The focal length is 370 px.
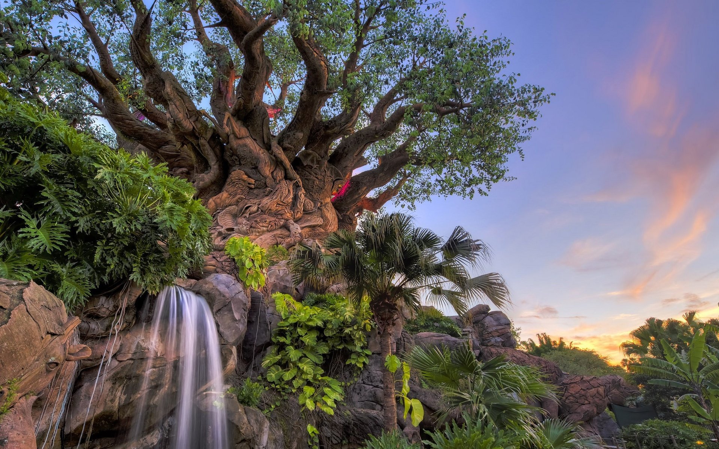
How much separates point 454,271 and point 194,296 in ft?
16.8

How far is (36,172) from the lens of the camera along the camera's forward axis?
468 centimetres

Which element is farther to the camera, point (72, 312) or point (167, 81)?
point (167, 81)

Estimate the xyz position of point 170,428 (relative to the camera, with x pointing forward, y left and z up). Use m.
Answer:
(6.01, 3.05, -3.29)

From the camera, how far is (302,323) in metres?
8.51

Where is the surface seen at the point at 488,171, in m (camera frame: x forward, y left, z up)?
(14.02, -4.87, 1.98)

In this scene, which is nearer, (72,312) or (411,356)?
(72,312)

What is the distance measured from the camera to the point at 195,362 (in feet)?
21.2

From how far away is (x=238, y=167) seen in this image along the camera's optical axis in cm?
1321

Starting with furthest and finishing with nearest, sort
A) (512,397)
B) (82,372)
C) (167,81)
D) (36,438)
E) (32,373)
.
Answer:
1. (167,81)
2. (512,397)
3. (82,372)
4. (36,438)
5. (32,373)

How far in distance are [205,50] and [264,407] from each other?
10876 mm

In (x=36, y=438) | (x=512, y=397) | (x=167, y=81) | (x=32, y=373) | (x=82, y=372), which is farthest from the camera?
(x=167, y=81)

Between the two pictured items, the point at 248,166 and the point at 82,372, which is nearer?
the point at 82,372

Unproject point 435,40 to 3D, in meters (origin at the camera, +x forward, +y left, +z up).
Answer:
(11.45, -2.33, 5.66)

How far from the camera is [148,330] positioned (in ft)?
19.9

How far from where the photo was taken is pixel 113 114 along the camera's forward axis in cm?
1198

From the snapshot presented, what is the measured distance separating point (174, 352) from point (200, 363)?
0.52 metres

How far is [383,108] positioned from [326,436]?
1206 cm

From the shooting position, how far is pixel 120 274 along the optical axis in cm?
546

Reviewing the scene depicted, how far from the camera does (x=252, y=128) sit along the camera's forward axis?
44.5 feet

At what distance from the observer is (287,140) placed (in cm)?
1415

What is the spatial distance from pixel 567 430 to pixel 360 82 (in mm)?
9573

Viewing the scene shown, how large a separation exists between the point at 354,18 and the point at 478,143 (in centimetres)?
555
